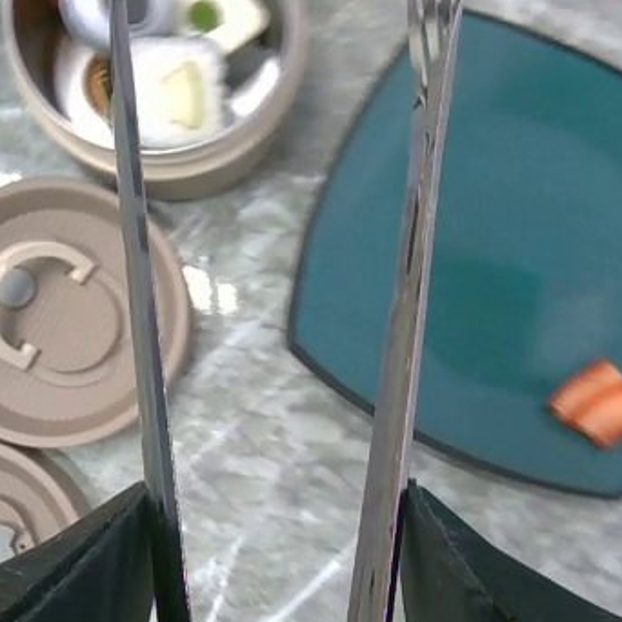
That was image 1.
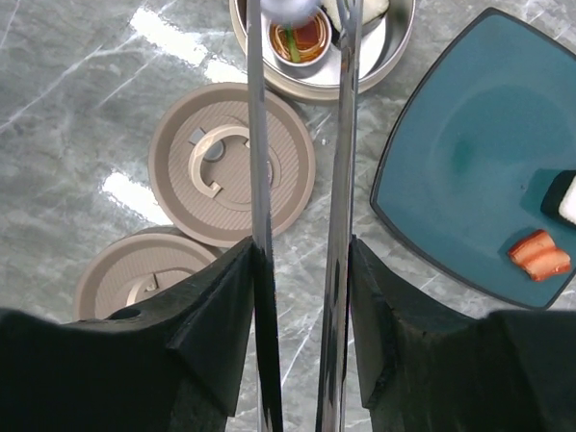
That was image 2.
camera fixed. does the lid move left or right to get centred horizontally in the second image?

right

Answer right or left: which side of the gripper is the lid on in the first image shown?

left

